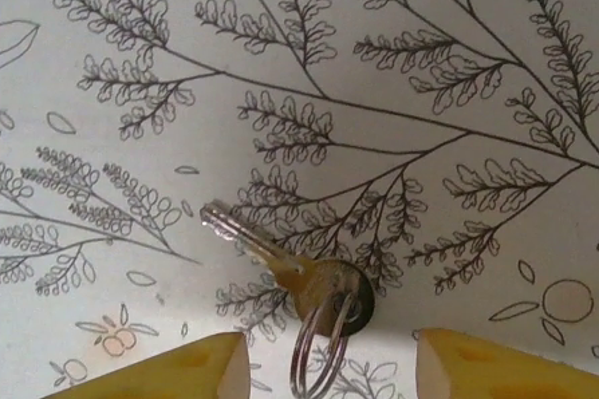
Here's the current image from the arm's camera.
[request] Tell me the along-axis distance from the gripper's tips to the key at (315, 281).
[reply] 1.5 cm.
